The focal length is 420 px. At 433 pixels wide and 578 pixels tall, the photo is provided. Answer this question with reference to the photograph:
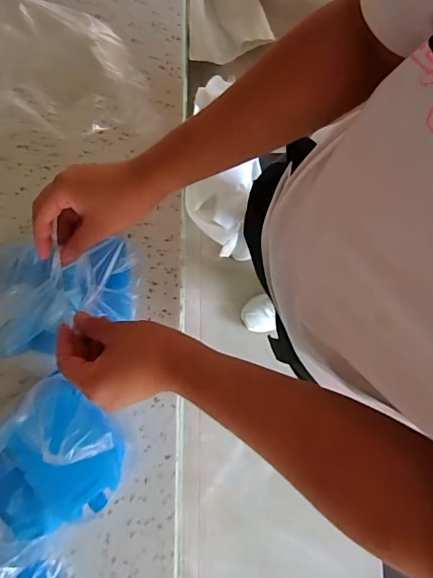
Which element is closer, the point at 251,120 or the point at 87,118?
the point at 251,120

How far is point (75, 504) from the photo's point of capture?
0.51 meters

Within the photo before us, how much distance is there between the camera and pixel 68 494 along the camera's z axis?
1.657ft

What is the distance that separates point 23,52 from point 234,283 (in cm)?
106.3

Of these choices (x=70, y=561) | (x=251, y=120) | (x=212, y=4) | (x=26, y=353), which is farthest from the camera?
(x=212, y=4)

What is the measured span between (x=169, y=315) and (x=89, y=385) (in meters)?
0.19

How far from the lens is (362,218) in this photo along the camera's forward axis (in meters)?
0.33

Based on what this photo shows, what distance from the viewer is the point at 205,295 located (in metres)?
1.48

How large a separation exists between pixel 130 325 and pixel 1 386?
26.0 centimetres

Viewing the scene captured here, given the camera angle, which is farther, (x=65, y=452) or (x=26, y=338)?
(x=26, y=338)

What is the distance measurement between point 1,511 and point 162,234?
0.37 metres

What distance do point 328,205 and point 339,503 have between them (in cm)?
22.7

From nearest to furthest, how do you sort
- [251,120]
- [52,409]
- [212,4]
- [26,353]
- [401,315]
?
[401,315]
[251,120]
[52,409]
[26,353]
[212,4]

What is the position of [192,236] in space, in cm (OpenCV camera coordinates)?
(-8.6, -19.7, 143.2)

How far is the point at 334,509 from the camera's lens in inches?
14.00

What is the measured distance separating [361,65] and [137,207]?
238 millimetres

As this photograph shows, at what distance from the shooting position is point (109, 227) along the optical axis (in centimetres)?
39.2

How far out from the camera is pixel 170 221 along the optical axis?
0.58 meters

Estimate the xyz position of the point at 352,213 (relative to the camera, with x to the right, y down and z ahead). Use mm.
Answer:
(111, -65, 341)

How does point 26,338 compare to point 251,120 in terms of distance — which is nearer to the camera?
point 251,120

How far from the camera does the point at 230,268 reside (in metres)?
1.49

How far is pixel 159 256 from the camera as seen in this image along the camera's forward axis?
0.58 metres

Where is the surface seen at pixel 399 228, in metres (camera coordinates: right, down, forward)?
(0.133, -0.048, 0.307)
